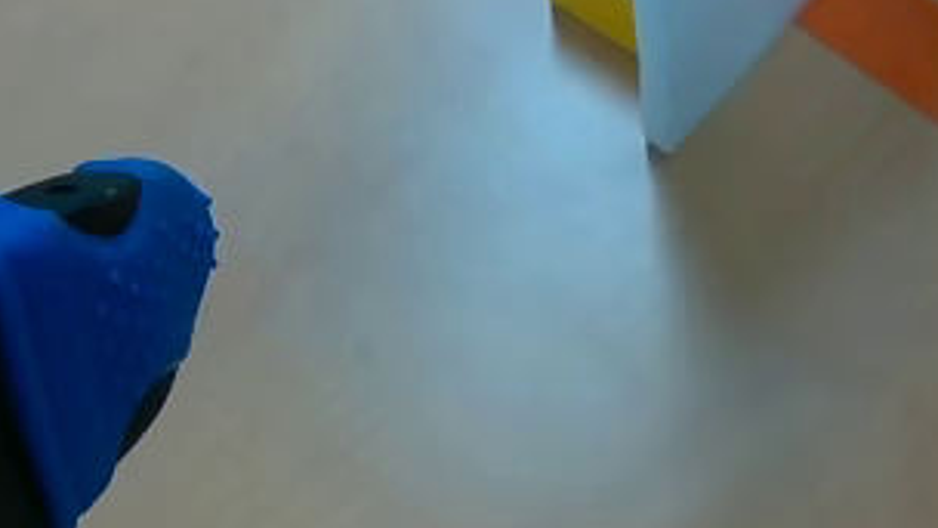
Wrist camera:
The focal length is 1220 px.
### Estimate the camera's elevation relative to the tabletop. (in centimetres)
It's 18.1 cm up.

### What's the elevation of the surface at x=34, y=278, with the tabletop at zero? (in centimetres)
It's 10.5 cm up.

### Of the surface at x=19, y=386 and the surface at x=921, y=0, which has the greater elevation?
It's the surface at x=19, y=386.

